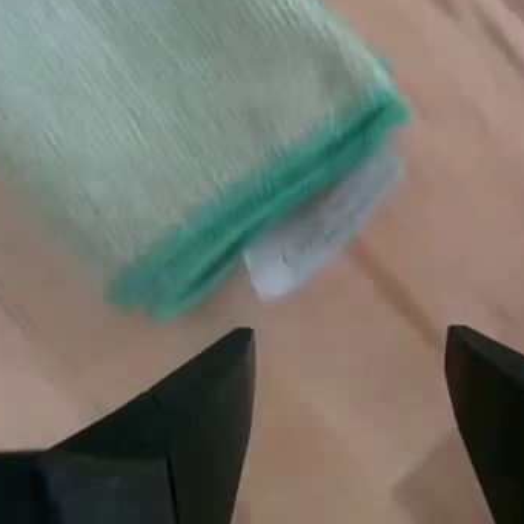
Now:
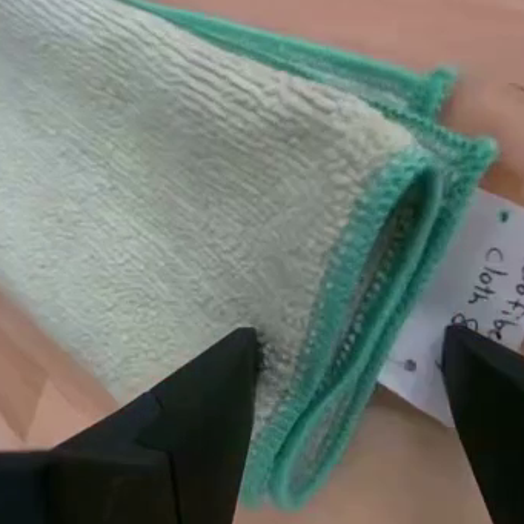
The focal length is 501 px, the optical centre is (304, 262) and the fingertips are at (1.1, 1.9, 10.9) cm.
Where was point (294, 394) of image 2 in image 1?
[214, 206]
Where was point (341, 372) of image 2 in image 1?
[247, 213]
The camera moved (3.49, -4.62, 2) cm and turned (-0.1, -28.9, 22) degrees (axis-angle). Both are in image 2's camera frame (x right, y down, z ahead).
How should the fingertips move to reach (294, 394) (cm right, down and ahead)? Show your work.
In image 1: (214, 206)
Lens distortion: small
With the camera's turn undone = (214, 206) rotated by (0.1, 28.9, -22) degrees = (451, 193)
Parallax in y = 193 - 394 = -201 px
Pixels from centre = 193 - 262 = -69 px
Depth = (focal length · move down - pixels from centre · move ahead) / parallax = (501 · (-4.62) - (-69) · 2) / (-201) = (-2314.62 - (-138)) / (-201) = -2176.62 / (-201) = 10.8 cm
Right of the camera = (x - centre x) · depth / focal length = (294 - 304) · 10.8 / 501 = -0.2 cm
Down from the camera = (y - centre y) · depth / focal length = (394 - 262) · 10.8 / 501 = 2.8 cm
Offset = (right, down, depth) - fingertips = (-0.2, 2.8, 10.8) - (1.1, 1.9, 10.9) = (-1.3, 0.9, -0.1) cm
Would the fingertips close on that exact spot? yes
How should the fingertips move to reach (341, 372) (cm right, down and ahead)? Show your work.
In image 1: (247, 213)
Lens distortion: small
With the camera's turn undone = (247, 213) rotated by (0.1, 28.9, -22) degrees = (488, 185)
Parallax in y = 185 - 372 = -187 px
Pixels from centre = 185 - 262 = -77 px
Depth = (focal length · move down - pixels from centre · move ahead) / parallax = (501 · (-4.62) - (-77) · 2) / (-187) = (-2314.62 - (-154)) / (-187) = -2160.62 / (-187) = 11.6 cm
Right of the camera = (x - centre x) · depth / focal length = (341 - 304) · 11.6 / 501 = 0.9 cm
Down from the camera = (y - centre y) · depth / focal length = (372 - 262) · 11.6 / 501 = 2.5 cm
Offset = (right, down, depth) - fingertips = (0.9, 2.5, 11.6) - (1.1, 1.9, 10.9) = (-0.2, 0.6, 0.7) cm
Would the fingertips close on that exact spot? yes
